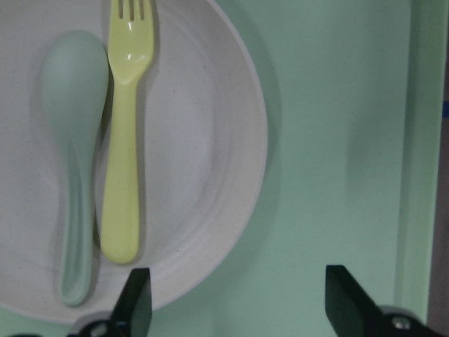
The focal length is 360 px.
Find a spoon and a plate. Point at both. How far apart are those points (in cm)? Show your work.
Spoon: pixel (76, 73), depth ≈ 19.3 cm
Plate: pixel (203, 124), depth ≈ 21.1 cm
Gap in the image plane ≈ 7.3 cm
Depth gap = 21.1 − 19.3 = 1.8 cm
Total distance = √(gap in the image plane² + depth gap²) = √(7.3² + 1.8²) = 7.5 cm
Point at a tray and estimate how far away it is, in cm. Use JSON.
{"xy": [344, 38], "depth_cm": 21.1}
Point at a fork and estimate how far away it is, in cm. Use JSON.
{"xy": [131, 38], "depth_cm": 19.8}
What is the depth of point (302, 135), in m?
0.22
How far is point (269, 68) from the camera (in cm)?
21.1
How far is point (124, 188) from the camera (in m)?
0.21
